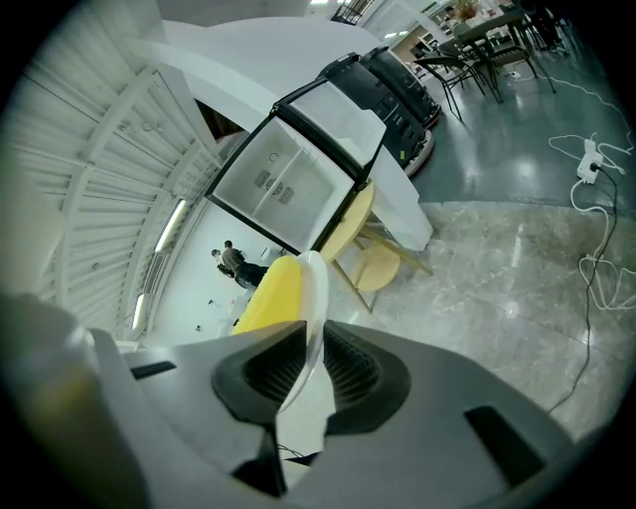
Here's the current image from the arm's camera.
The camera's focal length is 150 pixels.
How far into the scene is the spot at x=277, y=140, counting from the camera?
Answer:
584 millimetres from the camera.
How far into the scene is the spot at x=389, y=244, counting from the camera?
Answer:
747 millimetres from the camera.
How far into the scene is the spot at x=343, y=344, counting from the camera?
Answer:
83 millimetres from the camera.
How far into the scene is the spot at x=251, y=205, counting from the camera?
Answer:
676 millimetres from the camera.
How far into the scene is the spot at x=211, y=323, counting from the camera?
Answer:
3757 millimetres from the camera.
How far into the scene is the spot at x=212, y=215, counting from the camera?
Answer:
3376 millimetres from the camera.
